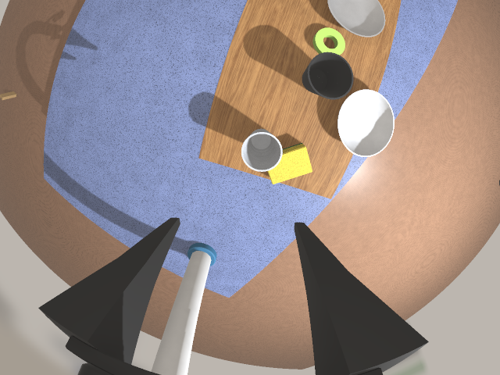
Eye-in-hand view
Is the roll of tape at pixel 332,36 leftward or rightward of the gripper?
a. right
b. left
a
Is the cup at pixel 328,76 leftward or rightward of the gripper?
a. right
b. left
a
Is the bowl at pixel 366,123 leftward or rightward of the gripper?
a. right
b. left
a
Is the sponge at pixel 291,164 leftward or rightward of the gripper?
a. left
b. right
b
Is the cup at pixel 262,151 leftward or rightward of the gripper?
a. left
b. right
b
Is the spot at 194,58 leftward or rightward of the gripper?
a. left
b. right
a
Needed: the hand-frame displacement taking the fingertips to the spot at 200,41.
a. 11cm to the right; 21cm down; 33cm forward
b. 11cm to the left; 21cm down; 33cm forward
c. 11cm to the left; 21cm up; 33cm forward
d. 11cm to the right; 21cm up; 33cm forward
c
